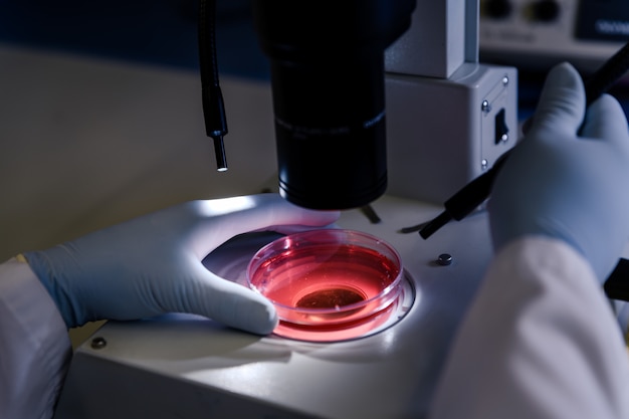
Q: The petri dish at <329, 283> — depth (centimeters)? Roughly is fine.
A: 71 centimetres
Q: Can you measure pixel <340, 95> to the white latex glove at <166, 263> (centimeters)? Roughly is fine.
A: 17 centimetres
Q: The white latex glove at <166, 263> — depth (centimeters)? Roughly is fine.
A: 68 centimetres
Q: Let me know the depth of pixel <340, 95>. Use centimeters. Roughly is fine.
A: 58 centimetres
